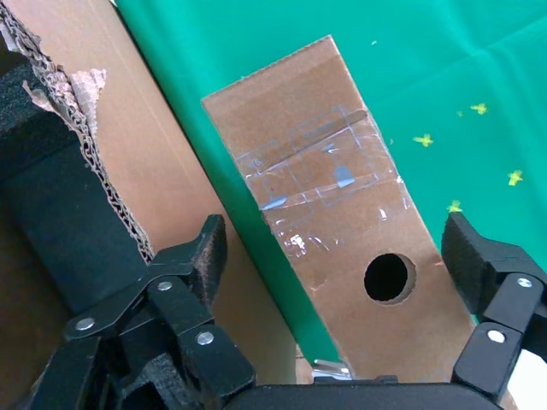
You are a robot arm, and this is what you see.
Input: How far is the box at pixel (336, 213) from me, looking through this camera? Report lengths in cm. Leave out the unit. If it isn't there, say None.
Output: 13.9
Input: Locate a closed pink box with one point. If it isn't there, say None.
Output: None
